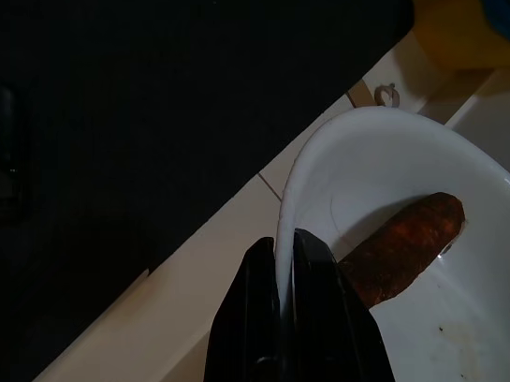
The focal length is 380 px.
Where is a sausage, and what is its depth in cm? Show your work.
Position in the image: (400, 247)
Edges: (386, 222), (425, 268)
Apparent size = √((425 − 386)² + (268 − 222)²) = 60 px
Physical size ≈ 2.1 cm
Distance from the camera = focal length × physical size ÷ apparent size = 380 × 2.1 ÷ 60 = 13.3 cm
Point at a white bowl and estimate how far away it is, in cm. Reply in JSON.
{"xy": [437, 333], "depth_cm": 15.2}
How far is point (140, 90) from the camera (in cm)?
60.2
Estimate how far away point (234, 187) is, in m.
0.68
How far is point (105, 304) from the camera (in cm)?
61.9
